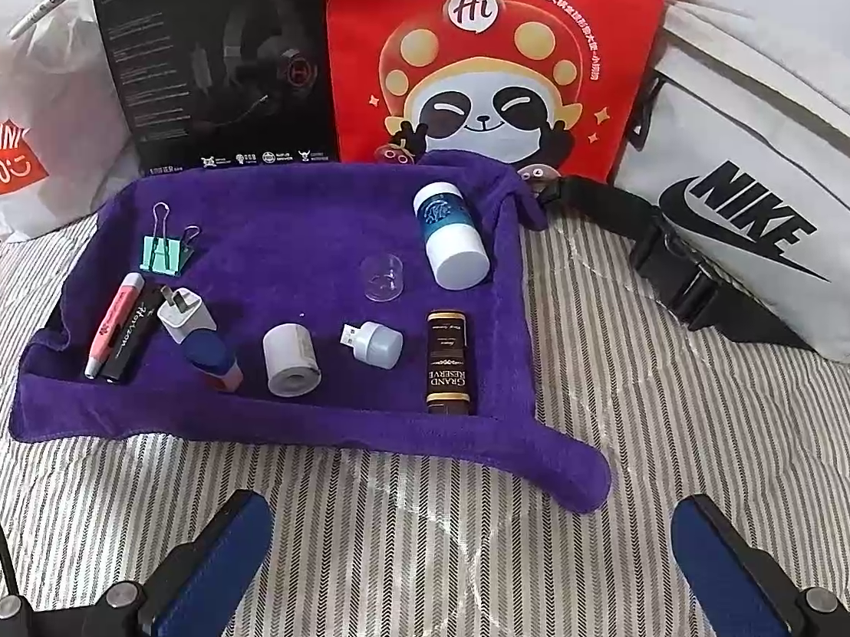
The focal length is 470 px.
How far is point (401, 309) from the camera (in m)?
0.297
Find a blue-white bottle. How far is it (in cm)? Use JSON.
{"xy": [451, 234], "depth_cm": 28.7}
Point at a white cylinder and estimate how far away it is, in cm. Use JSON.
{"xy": [290, 359], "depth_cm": 23.8}
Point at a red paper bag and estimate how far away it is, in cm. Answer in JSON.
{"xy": [493, 8], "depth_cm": 25.1}
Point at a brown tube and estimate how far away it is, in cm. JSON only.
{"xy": [449, 362], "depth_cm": 26.5}
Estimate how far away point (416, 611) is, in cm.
20.3
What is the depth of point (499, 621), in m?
0.203
